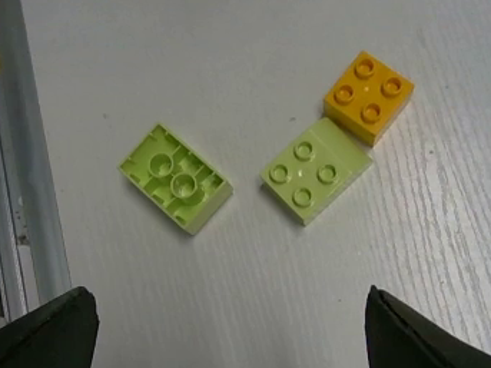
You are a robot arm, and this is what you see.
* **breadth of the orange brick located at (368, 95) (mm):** 33
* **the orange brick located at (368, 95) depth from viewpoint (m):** 0.270
